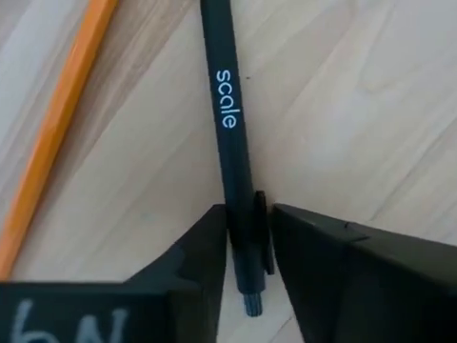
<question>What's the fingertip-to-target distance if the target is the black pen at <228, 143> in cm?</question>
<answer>3.1</answer>
